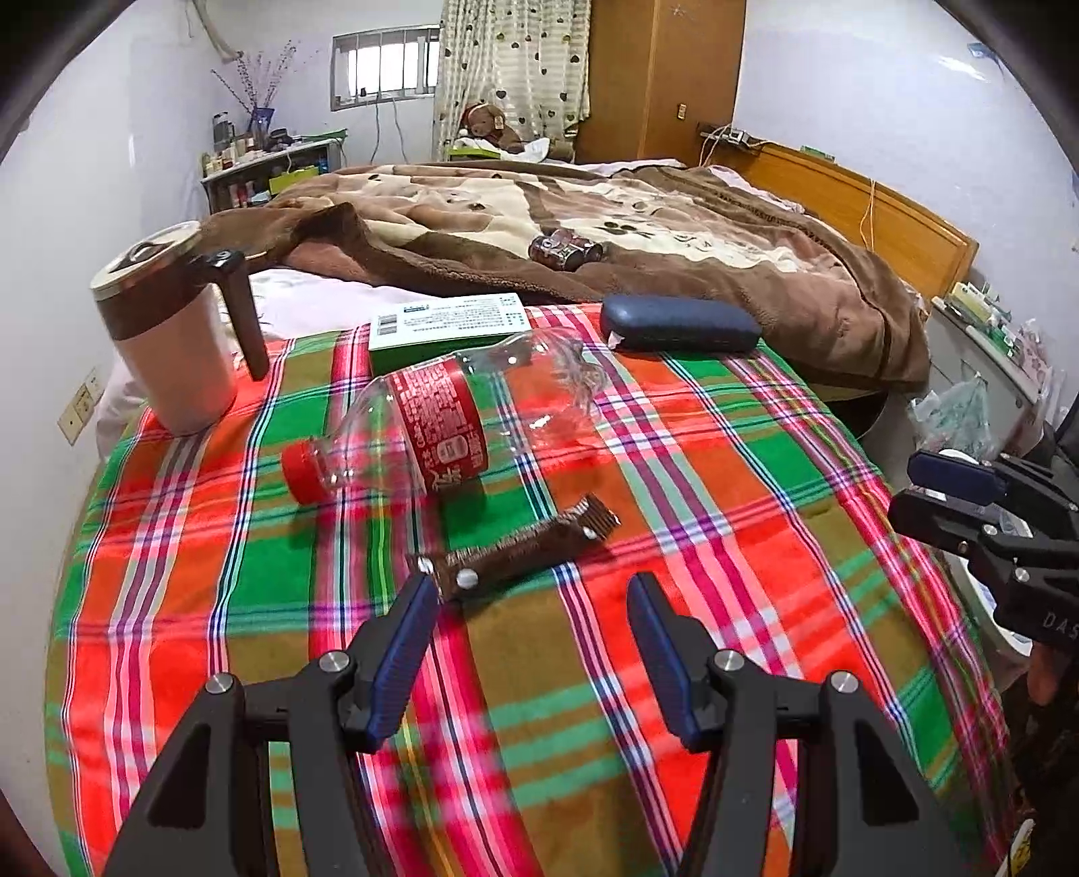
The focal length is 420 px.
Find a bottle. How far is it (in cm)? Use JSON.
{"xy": [444, 421], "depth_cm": 16.3}
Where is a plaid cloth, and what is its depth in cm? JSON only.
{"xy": [533, 756], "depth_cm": 12.1}
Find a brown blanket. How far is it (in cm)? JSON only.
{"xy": [829, 278], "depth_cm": 68.4}
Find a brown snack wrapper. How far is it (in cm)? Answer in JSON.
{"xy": [462, 573], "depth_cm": 15.2}
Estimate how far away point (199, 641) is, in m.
0.126
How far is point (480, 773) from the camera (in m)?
0.116
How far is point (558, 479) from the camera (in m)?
0.207
